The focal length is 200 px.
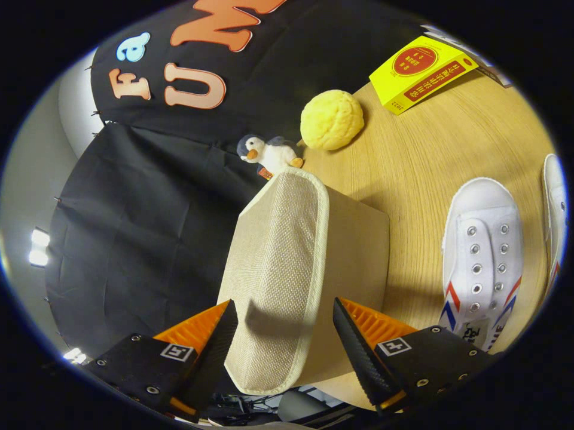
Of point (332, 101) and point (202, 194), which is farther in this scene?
point (202, 194)

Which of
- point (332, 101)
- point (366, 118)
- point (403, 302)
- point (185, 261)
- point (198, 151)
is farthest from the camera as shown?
point (198, 151)

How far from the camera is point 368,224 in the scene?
0.217 m

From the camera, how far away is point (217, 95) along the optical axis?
0.665 m

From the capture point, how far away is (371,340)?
7.6 cm

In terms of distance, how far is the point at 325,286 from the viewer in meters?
0.161

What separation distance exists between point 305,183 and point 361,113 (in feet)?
0.984

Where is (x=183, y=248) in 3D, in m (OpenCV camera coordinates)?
(-0.543, 0.199, 0.914)

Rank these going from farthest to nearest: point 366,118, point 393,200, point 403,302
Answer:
point 366,118, point 393,200, point 403,302

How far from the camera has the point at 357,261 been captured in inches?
7.55

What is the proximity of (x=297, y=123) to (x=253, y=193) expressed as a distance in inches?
20.67

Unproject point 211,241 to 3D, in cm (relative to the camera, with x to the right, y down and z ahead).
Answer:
(-40.3, 16.2, 99.3)

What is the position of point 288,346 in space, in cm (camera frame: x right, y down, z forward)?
(0.2, 11.7, 12.0)

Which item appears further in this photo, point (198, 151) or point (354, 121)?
point (198, 151)

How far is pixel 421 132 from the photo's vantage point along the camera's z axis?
8.99 inches

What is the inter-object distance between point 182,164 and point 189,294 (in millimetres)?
850

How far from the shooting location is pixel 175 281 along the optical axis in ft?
2.743

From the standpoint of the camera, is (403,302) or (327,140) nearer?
(403,302)

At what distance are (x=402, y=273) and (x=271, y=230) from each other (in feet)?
0.541

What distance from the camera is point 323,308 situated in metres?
0.152

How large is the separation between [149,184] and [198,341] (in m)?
1.169

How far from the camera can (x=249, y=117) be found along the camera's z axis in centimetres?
79.8
